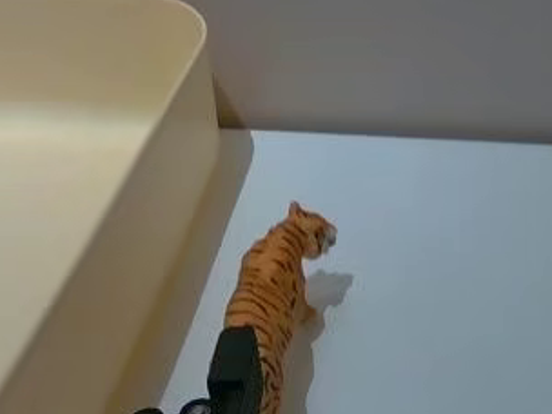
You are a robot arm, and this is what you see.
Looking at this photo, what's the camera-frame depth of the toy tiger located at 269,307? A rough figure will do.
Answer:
About 10 inches
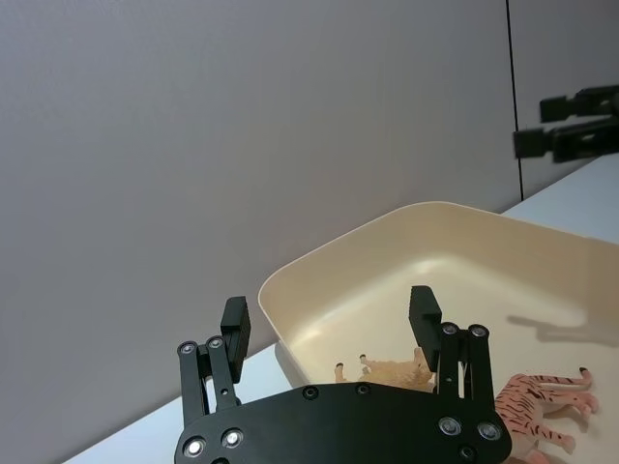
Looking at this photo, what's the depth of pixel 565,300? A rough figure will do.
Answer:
About 14 inches
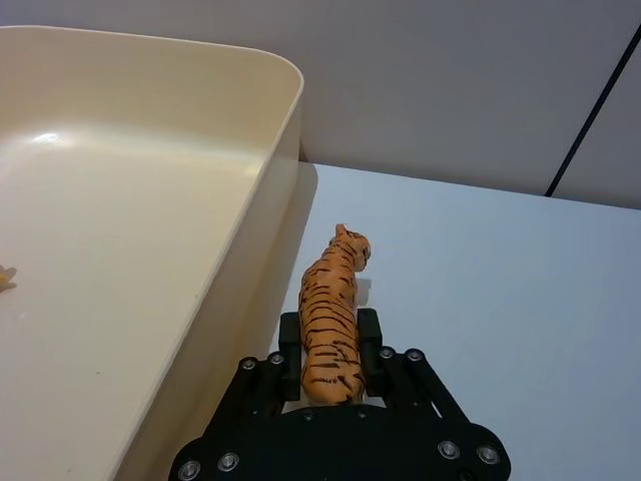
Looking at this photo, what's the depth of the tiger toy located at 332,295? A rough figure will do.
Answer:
About 6 inches
